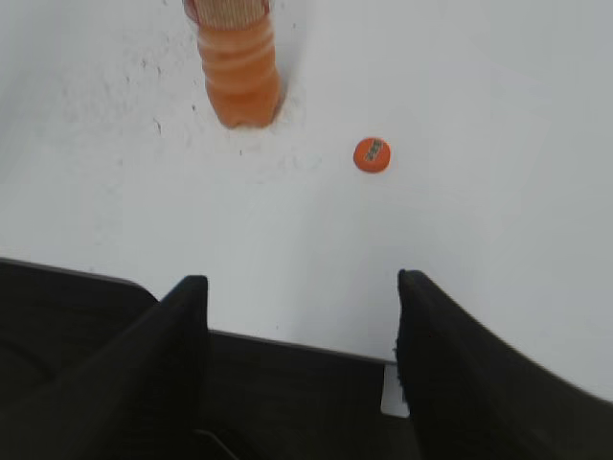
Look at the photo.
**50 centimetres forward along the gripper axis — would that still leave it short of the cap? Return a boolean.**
false

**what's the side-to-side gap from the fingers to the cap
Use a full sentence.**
The side offset from the fingertips to the cap works out to 5.7 centimetres right.

